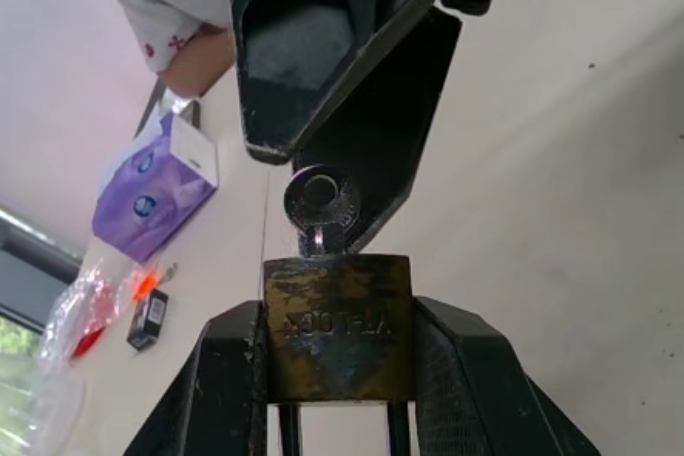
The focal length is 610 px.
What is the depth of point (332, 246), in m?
0.10
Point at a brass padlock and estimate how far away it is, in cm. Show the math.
Position in the image: (338, 308)
Opposite edges: (337, 256), (340, 401)
Span in the image = √((340 - 337)² + (401 - 256)²) = 145 px
Actual span ≈ 2.2 cm
Distance = focal length × actual span / span in the image = 610 × 2.2 / 145 = 9.3 cm
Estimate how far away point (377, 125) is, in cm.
11.1
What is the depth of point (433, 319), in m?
0.09
